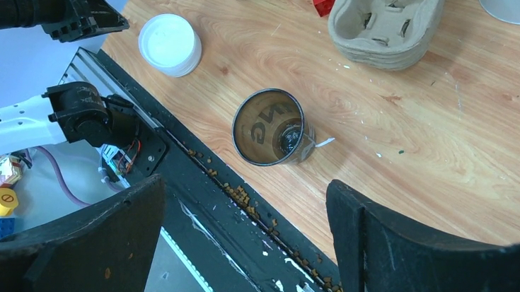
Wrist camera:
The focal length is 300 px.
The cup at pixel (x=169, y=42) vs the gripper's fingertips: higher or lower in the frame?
Higher
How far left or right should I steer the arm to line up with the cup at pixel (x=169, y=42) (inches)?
Left 5.6 in
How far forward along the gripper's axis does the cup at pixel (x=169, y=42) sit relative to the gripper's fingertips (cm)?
Approx. 36.9 cm
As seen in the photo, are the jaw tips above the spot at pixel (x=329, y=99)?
No
